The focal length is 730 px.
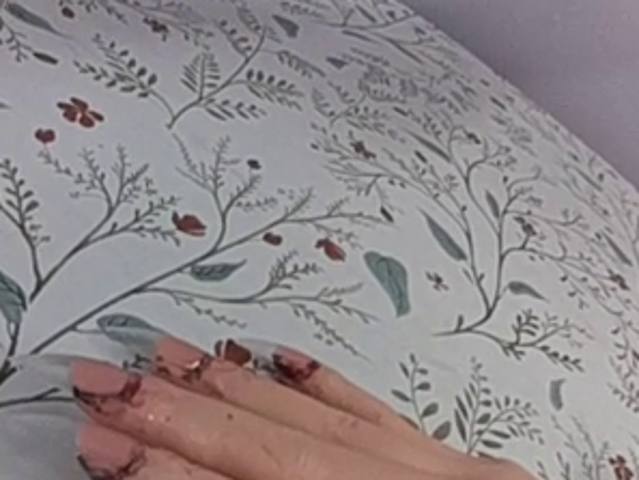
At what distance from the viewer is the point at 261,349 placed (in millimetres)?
199

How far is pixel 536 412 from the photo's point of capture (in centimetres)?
24.9

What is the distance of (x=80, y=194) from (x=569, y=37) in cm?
59.3

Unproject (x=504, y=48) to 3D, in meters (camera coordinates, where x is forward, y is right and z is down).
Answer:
(0.707, 0.184, -0.195)

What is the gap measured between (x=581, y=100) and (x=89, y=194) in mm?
591

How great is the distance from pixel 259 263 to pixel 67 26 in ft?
0.47

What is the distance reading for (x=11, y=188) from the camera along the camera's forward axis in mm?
195

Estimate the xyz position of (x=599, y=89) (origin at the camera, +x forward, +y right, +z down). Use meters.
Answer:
(0.678, 0.272, -0.153)

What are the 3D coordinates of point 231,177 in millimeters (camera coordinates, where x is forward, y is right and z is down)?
(260, -31, -22)

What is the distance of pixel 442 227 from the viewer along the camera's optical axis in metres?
0.32

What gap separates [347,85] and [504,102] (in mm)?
226

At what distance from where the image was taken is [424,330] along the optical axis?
0.821ft

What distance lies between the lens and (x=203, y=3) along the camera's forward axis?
0.39 m

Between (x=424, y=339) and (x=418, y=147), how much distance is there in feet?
0.54

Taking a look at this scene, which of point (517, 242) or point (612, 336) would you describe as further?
point (517, 242)

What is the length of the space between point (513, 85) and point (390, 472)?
0.63 m

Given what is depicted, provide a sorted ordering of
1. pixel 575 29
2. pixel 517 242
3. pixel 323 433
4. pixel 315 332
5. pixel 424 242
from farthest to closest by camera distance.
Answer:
pixel 575 29
pixel 517 242
pixel 424 242
pixel 315 332
pixel 323 433

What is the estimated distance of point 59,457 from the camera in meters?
0.14

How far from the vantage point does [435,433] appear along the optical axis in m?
0.21

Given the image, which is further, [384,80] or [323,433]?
[384,80]

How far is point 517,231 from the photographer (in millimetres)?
374

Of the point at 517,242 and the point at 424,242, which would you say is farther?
the point at 517,242

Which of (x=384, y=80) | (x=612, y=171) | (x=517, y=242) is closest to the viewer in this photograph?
(x=517, y=242)
